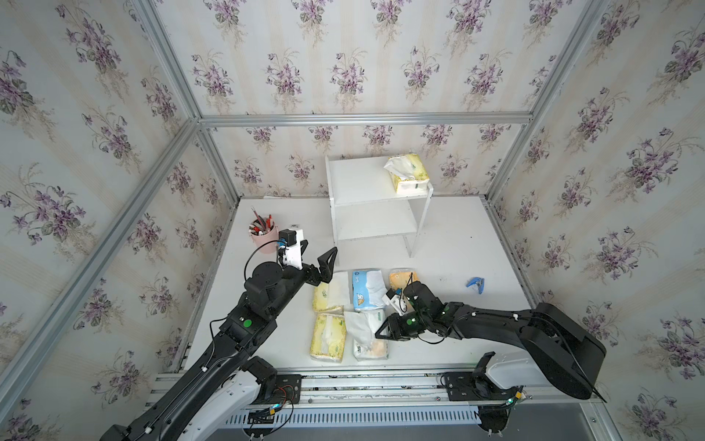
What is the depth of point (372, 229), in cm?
90.1
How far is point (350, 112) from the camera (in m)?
0.971
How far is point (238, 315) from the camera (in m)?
0.521
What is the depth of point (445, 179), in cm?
121.8
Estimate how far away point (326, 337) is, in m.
0.794
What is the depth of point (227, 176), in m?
1.138
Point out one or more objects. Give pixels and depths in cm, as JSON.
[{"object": "yellow tissue pack", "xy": [329, 337], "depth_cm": 79.0}, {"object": "yellow tissue pack", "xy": [408, 174], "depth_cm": 76.9}, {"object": "red pencil", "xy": [261, 221], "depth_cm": 99.6}, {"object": "white wire shelf", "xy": [365, 204], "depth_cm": 76.2}]
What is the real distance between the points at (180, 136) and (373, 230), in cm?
69.0
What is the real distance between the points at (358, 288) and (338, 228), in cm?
21.0
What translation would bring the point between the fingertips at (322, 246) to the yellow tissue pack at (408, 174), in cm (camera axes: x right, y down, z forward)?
23.8, -20.0, 7.5
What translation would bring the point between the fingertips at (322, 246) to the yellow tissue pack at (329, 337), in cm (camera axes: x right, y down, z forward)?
0.9, 27.8, 9.6
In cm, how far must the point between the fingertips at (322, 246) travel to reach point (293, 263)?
10.6
